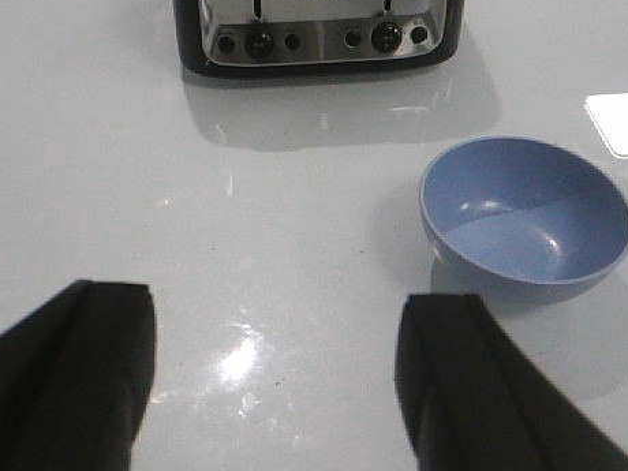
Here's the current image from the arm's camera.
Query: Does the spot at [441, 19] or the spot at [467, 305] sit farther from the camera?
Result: the spot at [441, 19]
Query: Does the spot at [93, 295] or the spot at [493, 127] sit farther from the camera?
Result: the spot at [493, 127]
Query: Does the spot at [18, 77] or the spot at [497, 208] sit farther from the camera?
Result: the spot at [18, 77]
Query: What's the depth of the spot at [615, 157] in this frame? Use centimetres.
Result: 56.3 cm
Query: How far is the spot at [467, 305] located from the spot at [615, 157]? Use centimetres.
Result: 51.1 cm
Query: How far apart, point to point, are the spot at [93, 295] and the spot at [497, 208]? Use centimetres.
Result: 43.8 cm
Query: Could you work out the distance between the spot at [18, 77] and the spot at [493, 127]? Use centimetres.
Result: 45.7 cm
